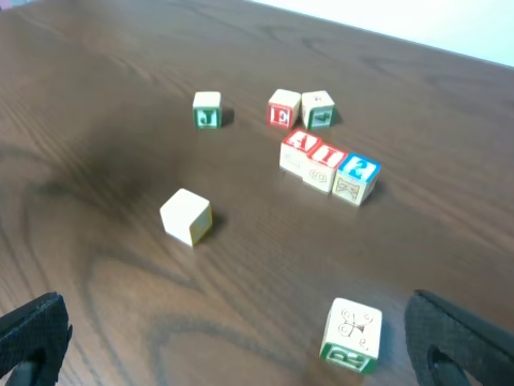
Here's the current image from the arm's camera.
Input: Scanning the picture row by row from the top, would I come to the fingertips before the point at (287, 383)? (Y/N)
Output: Y
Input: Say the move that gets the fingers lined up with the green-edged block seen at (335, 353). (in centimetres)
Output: right by 6.4, down by 10.9
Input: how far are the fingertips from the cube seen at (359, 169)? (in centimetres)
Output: 24.6
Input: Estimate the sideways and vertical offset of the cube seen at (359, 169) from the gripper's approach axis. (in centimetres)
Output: right by 11.1, down by 3.9
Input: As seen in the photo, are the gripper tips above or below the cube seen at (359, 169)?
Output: below
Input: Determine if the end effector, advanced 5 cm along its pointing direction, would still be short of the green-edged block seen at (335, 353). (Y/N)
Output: Y
